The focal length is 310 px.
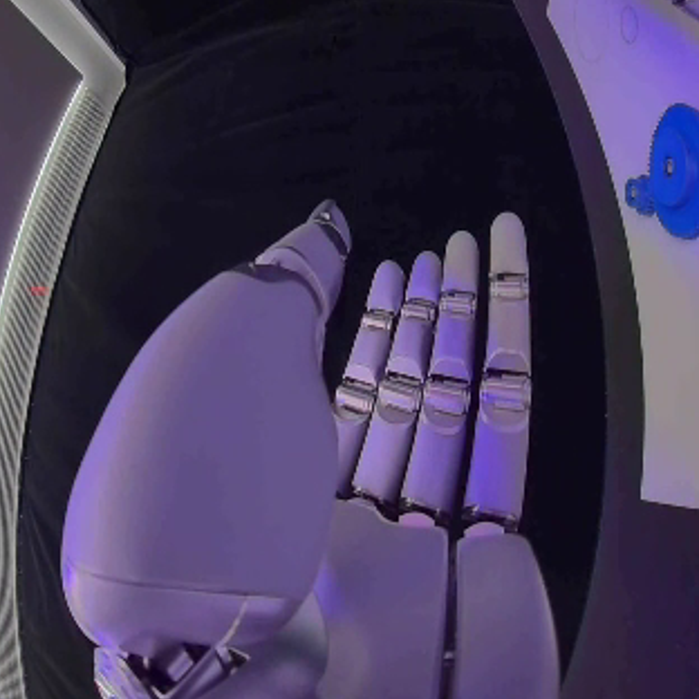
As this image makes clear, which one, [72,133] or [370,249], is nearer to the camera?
[370,249]

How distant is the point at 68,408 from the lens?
731mm

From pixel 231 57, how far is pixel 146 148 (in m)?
0.433

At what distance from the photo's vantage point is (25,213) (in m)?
0.721

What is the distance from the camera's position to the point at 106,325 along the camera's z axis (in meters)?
0.751

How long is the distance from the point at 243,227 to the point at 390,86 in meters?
0.512

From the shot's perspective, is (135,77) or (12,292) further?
(135,77)

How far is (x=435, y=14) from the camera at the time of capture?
0.735 meters

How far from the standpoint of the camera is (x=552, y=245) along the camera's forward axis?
0.562m

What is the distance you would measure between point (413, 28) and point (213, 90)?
27.59 inches

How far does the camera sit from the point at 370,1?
2.609 feet

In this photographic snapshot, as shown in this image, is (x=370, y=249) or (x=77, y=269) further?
(x=77, y=269)

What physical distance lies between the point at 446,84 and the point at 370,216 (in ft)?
1.298

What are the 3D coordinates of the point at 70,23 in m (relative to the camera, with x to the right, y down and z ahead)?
(-1.280, -1.278, 0.686)

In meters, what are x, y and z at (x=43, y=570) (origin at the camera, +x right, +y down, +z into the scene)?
(-1.066, 0.707, 0.630)

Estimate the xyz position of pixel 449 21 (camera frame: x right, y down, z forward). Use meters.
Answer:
(0.361, -0.801, 0.722)

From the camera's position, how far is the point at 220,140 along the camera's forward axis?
2.583 feet

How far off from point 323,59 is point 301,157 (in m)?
0.330

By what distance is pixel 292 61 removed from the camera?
0.794 meters

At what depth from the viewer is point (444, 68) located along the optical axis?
69.2cm

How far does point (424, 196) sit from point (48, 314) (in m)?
1.420
